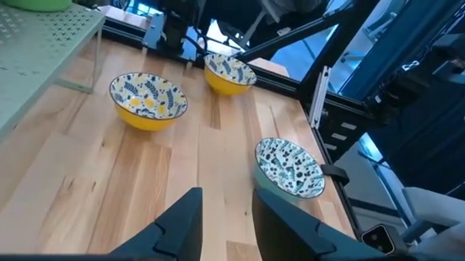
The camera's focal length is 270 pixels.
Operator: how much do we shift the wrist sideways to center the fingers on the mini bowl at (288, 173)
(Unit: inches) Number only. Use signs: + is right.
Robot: 5.2
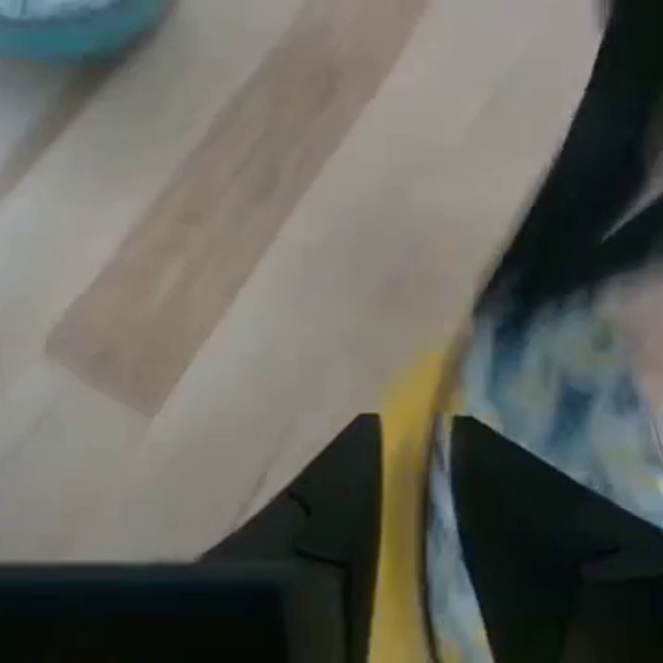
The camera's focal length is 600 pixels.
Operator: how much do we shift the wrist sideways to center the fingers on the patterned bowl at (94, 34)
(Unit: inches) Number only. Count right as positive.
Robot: -3.9
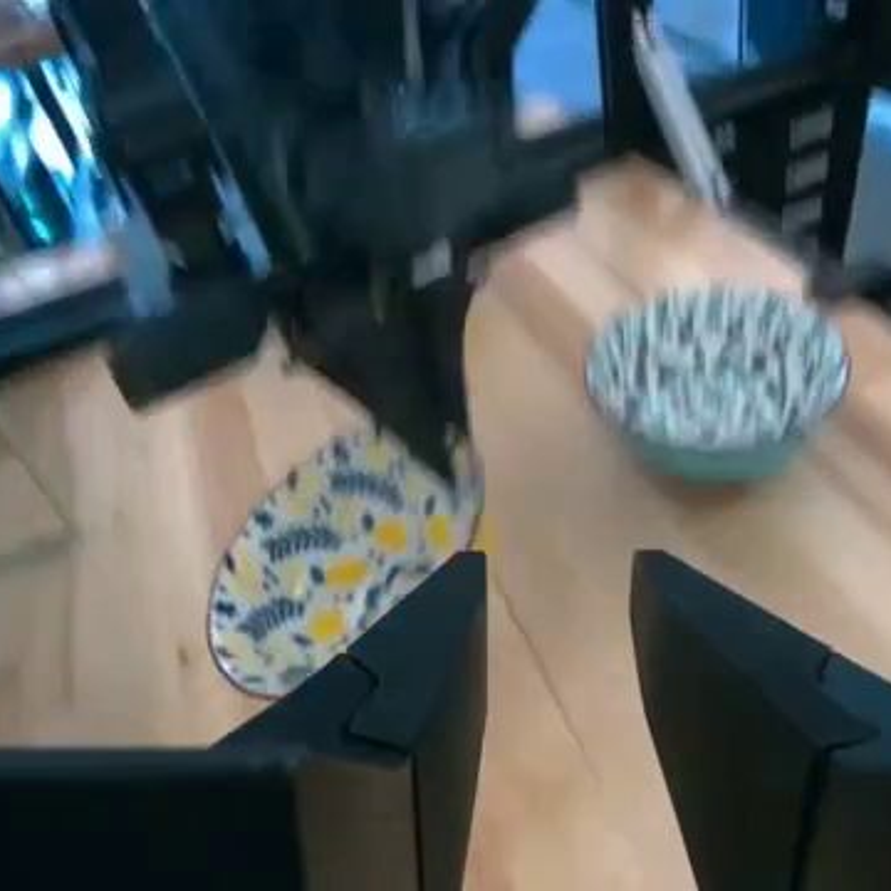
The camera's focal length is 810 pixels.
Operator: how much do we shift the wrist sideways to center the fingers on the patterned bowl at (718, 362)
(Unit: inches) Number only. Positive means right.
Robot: 4.3
